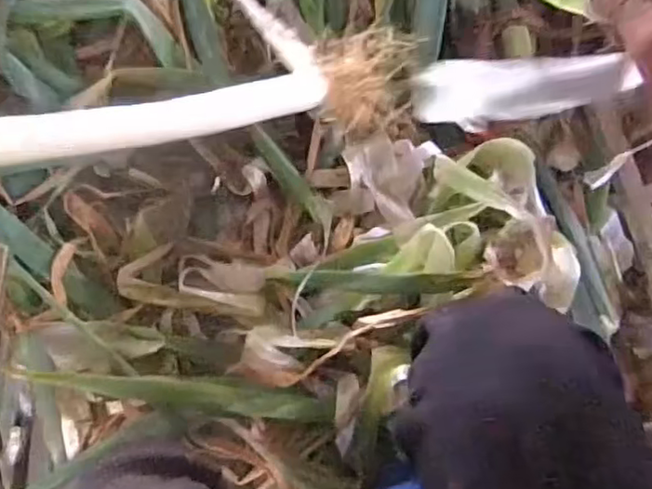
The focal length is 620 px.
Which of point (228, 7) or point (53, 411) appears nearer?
point (53, 411)

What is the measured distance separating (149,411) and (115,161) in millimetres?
299

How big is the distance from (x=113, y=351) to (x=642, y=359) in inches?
26.14

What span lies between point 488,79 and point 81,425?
0.560 metres

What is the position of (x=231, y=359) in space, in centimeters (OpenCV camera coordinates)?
(-11.5, 13.5, 70.9)

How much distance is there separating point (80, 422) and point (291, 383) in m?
0.248

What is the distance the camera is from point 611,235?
83.6 cm

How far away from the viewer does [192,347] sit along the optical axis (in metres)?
0.698

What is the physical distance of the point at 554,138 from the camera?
904 mm

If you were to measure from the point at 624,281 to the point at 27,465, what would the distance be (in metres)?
0.785

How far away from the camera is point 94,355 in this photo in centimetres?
64.7

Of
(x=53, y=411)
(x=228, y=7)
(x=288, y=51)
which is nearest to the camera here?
(x=288, y=51)

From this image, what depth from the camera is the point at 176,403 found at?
66.0cm

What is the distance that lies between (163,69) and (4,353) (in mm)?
382

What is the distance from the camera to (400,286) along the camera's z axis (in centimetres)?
64.7

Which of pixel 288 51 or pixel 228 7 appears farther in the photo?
pixel 228 7

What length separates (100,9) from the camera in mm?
701

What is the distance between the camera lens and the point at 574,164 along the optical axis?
2.861 feet

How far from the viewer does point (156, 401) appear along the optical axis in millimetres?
658

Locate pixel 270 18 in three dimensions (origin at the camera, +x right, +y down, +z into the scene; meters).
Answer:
(-0.033, -0.126, 0.346)

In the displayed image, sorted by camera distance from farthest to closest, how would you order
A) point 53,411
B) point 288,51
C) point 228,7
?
1. point 228,7
2. point 53,411
3. point 288,51

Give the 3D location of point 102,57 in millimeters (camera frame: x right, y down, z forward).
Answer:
(-277, -228, 733)
